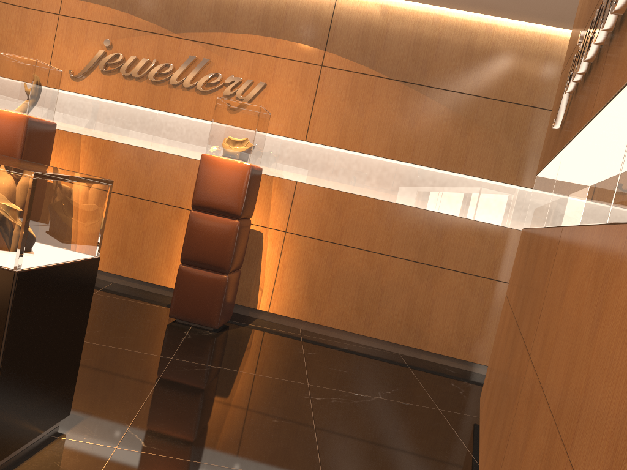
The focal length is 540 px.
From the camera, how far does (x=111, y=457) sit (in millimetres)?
2467

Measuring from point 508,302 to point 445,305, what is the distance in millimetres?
1550

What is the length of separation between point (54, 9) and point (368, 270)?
165 inches

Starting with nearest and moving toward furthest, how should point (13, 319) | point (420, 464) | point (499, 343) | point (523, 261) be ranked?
point (13, 319) → point (420, 464) → point (523, 261) → point (499, 343)

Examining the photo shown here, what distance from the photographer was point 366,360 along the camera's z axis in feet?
16.1

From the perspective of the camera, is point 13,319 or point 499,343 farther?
point 499,343

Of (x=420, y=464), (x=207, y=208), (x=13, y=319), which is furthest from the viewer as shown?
(x=207, y=208)

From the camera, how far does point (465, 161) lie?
17.0 ft

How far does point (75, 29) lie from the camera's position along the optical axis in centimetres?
557

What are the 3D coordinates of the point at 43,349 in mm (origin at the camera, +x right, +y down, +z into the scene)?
(-1140, 485, 2294)

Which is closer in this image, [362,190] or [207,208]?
[207,208]

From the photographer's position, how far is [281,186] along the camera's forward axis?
17.7 ft

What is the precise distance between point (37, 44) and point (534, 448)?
19.5 ft

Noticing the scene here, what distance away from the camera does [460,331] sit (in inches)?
207

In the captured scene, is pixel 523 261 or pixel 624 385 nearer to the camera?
pixel 624 385

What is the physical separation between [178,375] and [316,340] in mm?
1853

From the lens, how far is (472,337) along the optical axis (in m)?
5.25

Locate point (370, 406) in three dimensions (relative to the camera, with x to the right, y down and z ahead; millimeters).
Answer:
(402, 1201, 3811)

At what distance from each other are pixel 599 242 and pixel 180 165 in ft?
15.4

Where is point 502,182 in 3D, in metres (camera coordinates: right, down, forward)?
(1.79, -0.50, 5.15)

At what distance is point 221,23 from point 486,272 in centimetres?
356

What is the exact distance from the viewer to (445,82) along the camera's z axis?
5.16 m

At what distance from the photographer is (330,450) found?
3013mm
